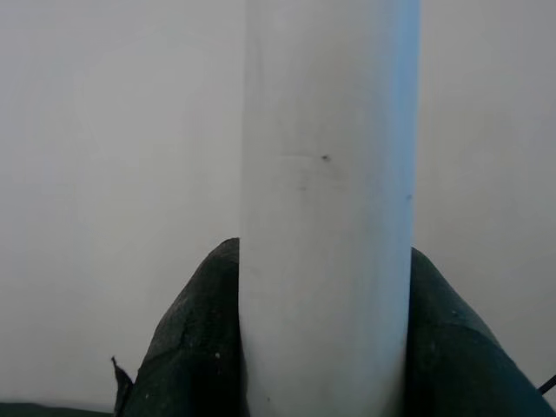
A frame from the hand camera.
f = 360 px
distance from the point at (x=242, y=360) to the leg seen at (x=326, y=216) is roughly 3 cm
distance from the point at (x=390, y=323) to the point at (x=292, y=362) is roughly 2 cm
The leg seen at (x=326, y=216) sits 6 cm from the camera.
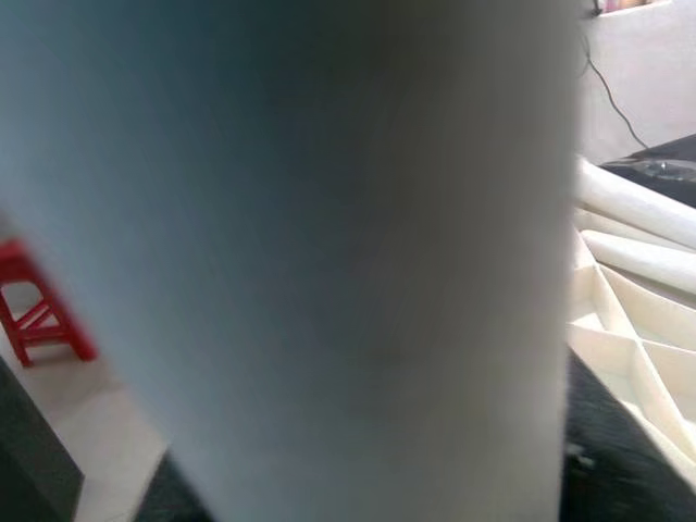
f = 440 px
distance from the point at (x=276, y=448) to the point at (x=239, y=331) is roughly 2 cm
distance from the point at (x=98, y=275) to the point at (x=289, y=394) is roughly 3 cm
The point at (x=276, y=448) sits 6 cm from the camera.
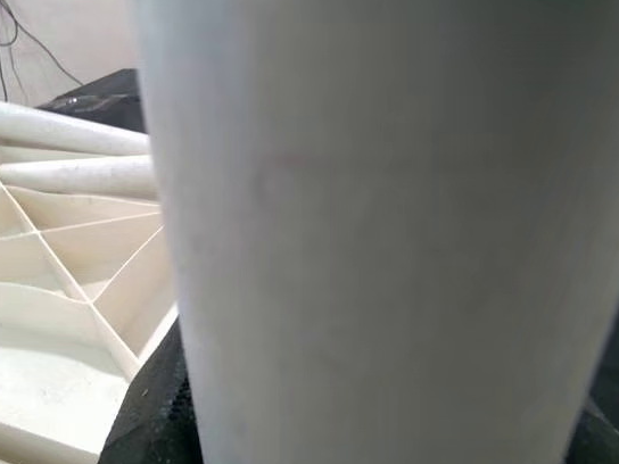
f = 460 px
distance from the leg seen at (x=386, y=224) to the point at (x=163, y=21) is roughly 3 cm
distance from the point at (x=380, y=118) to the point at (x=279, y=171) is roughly 1 cm
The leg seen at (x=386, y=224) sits 5 cm from the camera.
